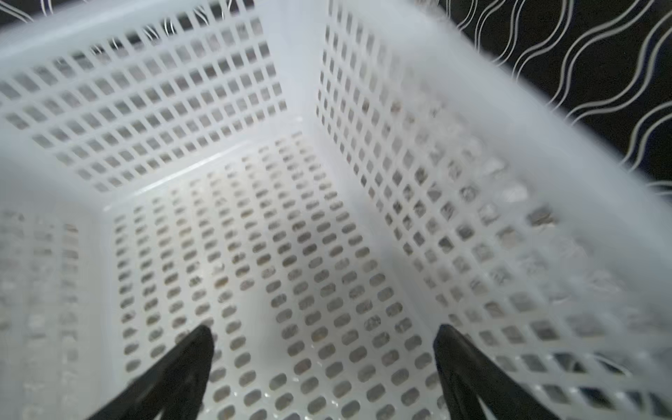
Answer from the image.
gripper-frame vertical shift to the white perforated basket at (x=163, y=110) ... Up: 6.7 cm
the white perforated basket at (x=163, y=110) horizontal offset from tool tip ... Left: 14.1 cm
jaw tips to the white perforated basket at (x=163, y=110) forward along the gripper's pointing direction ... 15.1 cm
